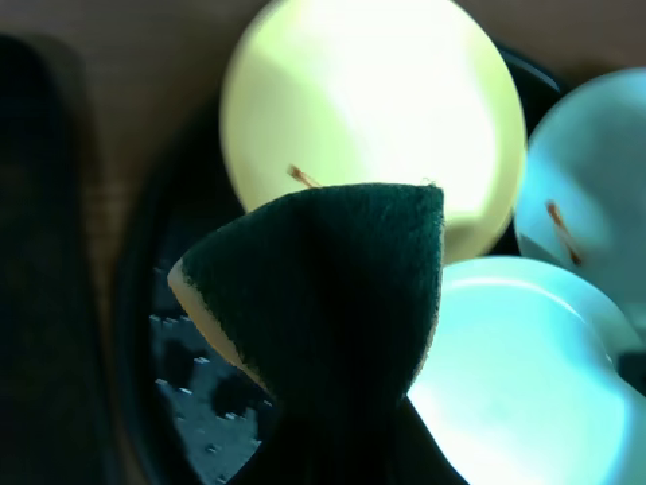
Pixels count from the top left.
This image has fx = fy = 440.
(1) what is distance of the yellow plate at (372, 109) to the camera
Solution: 273 millimeters
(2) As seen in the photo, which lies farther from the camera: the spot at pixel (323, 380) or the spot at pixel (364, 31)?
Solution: the spot at pixel (364, 31)
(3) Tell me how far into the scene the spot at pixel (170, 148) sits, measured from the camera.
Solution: 261 millimeters
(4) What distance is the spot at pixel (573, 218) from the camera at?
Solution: 296 millimeters
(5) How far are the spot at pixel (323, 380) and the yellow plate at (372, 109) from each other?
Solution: 226 millimeters
